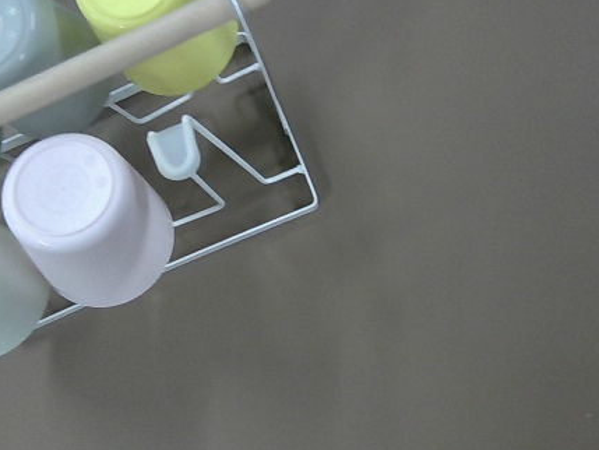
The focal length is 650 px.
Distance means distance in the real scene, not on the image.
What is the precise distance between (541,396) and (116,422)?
0.27 meters

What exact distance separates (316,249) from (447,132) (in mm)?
114

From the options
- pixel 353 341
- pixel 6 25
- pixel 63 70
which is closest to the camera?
pixel 63 70

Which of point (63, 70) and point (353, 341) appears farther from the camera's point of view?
point (353, 341)

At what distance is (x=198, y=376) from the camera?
419 millimetres

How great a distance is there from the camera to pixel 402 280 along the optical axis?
1.372 ft

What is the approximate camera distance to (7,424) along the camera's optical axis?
0.42m

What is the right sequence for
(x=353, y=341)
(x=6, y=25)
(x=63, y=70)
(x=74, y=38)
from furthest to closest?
1. (x=353, y=341)
2. (x=74, y=38)
3. (x=6, y=25)
4. (x=63, y=70)

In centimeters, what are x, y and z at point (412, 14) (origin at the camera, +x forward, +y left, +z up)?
(44.3, -7.5, 14.1)

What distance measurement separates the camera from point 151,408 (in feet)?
1.37

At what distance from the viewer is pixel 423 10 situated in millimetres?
443

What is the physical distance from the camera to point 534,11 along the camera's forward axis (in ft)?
1.43

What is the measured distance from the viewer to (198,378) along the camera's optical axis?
419mm

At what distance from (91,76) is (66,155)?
0.04 metres

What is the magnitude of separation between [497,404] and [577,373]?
0.164 feet

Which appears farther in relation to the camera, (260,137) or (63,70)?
(260,137)

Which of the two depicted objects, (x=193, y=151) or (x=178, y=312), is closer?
(x=193, y=151)

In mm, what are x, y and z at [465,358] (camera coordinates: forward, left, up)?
(409, -101, -82)

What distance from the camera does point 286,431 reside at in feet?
1.35

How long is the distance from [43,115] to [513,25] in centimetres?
30.1

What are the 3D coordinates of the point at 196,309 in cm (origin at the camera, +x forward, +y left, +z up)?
(42.6, 6.8, -5.6)

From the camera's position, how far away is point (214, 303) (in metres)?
0.43

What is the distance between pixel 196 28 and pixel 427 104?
20.5cm
